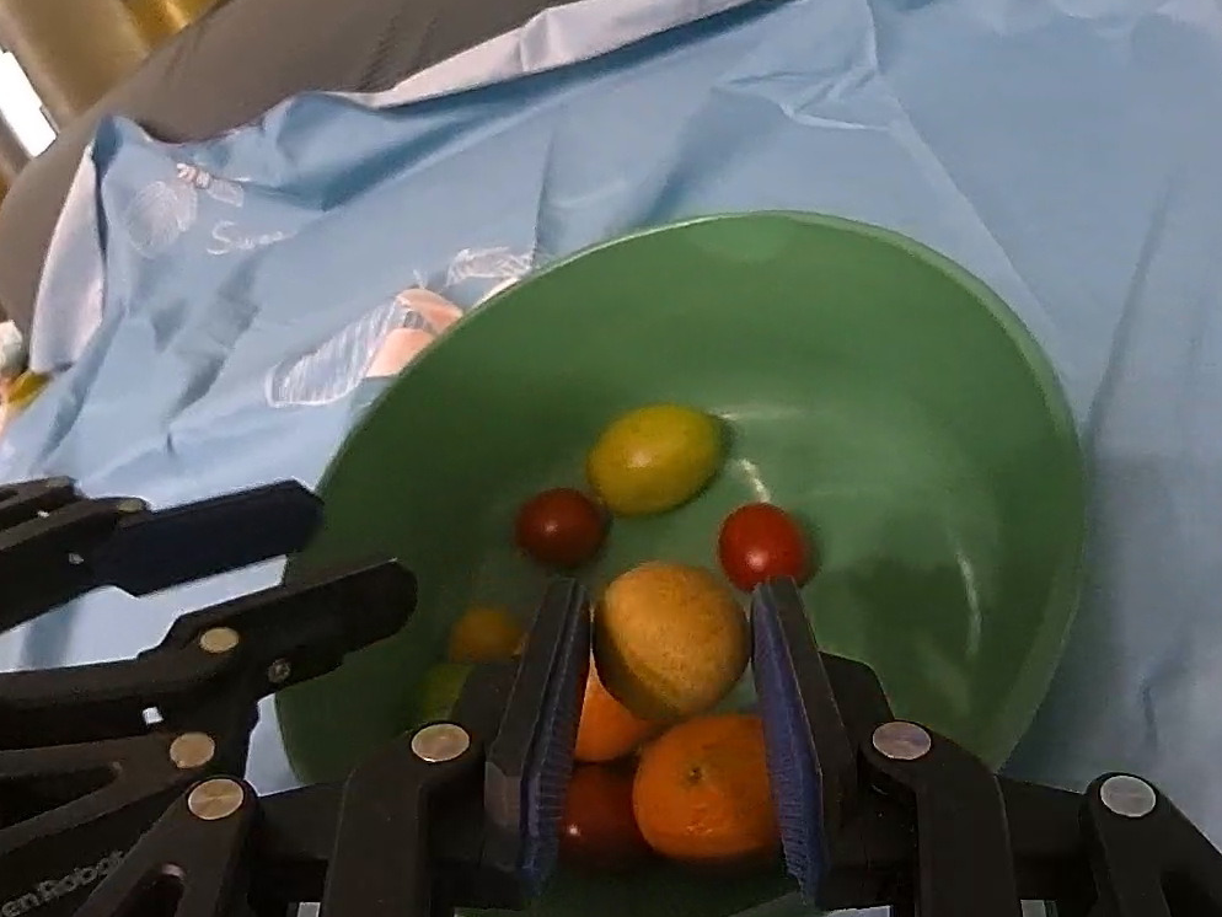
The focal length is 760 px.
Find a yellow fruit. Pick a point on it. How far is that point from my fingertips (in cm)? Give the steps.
Where the fingertips would meet: at (681, 613), depth: about 12.9 cm
Yellow fruit: at (654, 456), depth: about 24.3 cm
Forward = object depth - fingertip depth = 24.3 - 12.9 = 11.4 cm
Right of the fingertips: about -0.8 cm
Down from the fingertips: about -2.0 cm
Total distance = sqrt(forward^2 + right^2 + down^2) = sqrt(11.4^2 + (-0.8)^2 + (-2.0)^2) = 11.6 cm
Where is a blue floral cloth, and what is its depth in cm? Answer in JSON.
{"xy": [1153, 63], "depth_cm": 35.9}
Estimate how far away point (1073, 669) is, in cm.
17.8
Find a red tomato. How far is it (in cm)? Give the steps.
Position in the image: (764, 546)
Edge pixels: (718, 551), (804, 539)
Apparent size = sqrt((804 - 718)^2 + (551 - 539)^2) = 87 px
Physical size: about 2.5 cm
Distance from the camera = focal length * physical size / apparent size = 760 * 2.5 / 87 = 21.8 cm
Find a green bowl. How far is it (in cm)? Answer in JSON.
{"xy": [886, 401], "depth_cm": 22.4}
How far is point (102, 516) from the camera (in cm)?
13.1
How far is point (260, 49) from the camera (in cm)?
53.4
